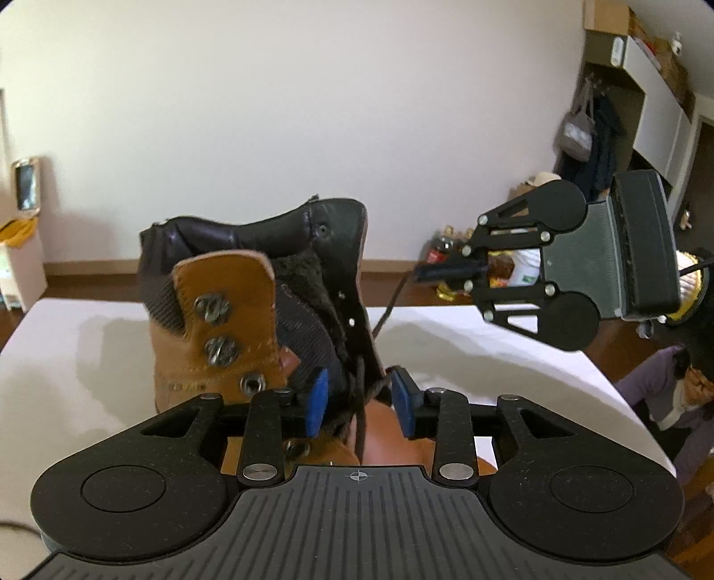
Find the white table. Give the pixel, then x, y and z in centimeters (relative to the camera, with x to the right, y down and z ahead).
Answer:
(89, 357), at (-30.0, 7.2, 28.3)

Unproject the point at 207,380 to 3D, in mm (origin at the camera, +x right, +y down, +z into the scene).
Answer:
(-66, 39, 134)

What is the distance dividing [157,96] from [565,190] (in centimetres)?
156.8

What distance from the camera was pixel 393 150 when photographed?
152.6 cm

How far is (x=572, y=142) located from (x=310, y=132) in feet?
5.133

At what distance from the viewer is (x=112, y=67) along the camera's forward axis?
36.03 inches

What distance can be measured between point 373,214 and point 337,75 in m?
0.731

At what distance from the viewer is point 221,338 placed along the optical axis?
0.436 feet

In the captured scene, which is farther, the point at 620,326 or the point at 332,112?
the point at 620,326

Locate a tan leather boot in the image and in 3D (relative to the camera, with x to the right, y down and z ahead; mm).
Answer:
(222, 312), at (-55, 8, 131)

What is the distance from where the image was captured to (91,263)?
1.399 m

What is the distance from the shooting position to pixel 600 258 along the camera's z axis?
0.159 metres

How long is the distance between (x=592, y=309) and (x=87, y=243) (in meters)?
1.976

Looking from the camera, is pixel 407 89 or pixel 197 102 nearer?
pixel 197 102

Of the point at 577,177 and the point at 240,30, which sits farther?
the point at 577,177

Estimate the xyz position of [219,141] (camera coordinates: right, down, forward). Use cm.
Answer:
(-61.1, -67.4, 129.5)

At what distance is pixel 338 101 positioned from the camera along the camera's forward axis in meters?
1.329

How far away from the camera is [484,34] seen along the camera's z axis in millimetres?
1238

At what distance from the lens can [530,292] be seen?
0.199 meters

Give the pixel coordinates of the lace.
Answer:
(386,313)
